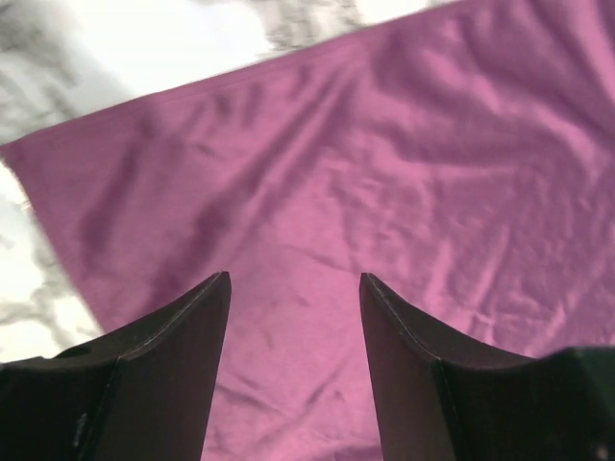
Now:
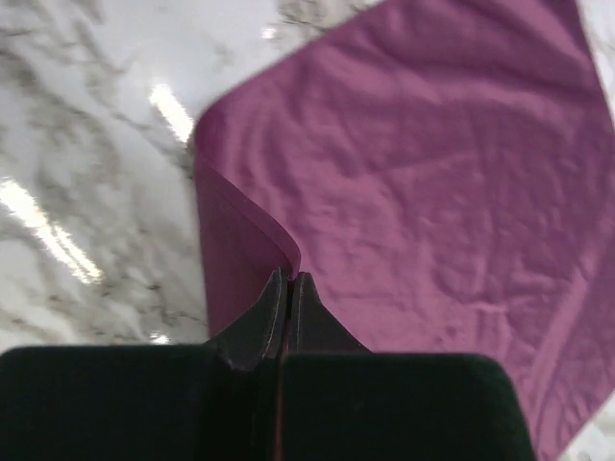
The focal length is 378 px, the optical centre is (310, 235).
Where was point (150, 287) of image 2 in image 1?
hidden
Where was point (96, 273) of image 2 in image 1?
hidden
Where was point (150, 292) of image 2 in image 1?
hidden
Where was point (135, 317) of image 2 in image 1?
hidden
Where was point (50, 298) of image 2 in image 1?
hidden
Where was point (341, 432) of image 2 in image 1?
on the gripper
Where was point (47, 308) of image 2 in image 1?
hidden
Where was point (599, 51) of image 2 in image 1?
out of view
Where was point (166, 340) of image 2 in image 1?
hidden
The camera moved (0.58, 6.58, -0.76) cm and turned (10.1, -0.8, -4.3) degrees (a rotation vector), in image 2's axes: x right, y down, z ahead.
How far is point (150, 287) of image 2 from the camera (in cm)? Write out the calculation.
In image 1: hidden, so can't triangulate
Estimated depth ≈ 23.2 cm
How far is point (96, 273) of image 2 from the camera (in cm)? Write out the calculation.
In image 1: hidden, so can't triangulate
Estimated depth ≈ 22.0 cm
